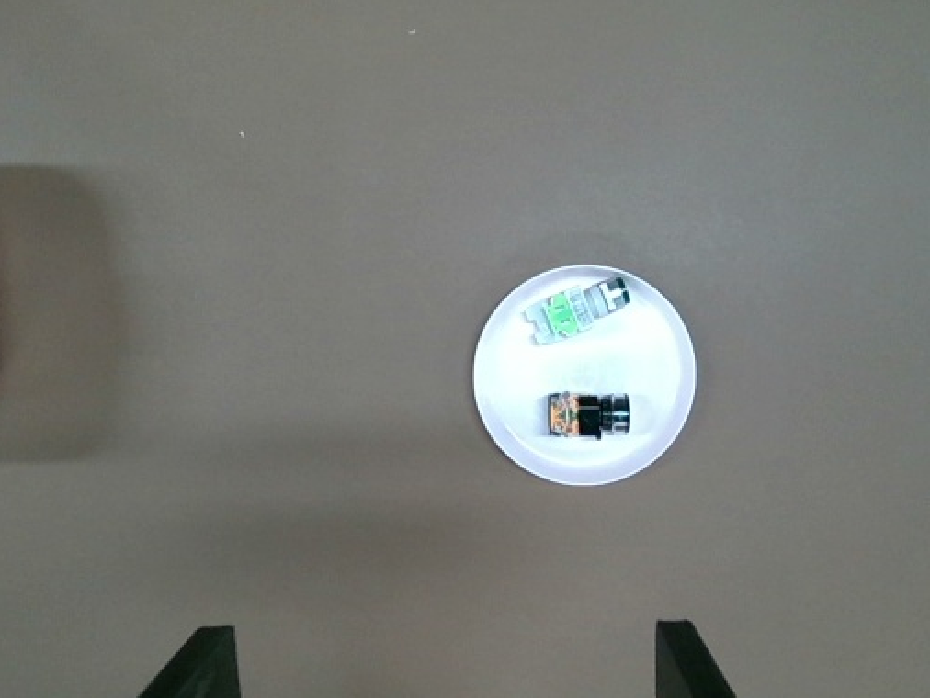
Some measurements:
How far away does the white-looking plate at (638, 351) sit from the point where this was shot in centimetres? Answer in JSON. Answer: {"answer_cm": 60.3}
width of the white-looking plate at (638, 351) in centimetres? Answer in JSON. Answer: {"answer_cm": 18.3}
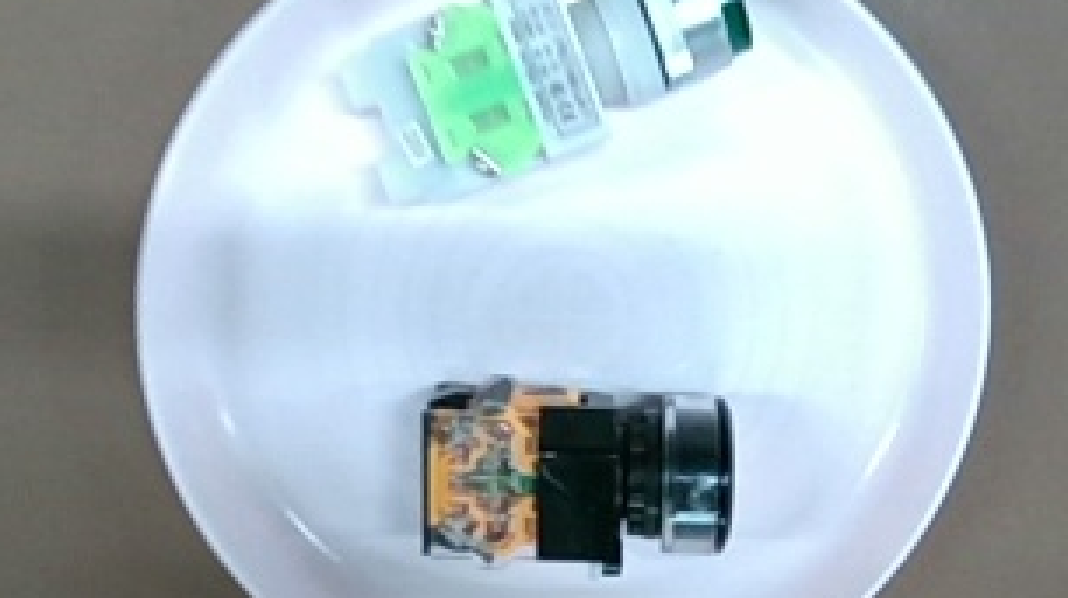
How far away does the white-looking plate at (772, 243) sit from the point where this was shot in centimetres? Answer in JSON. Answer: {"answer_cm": 30.7}
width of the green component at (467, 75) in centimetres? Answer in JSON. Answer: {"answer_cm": 1.9}
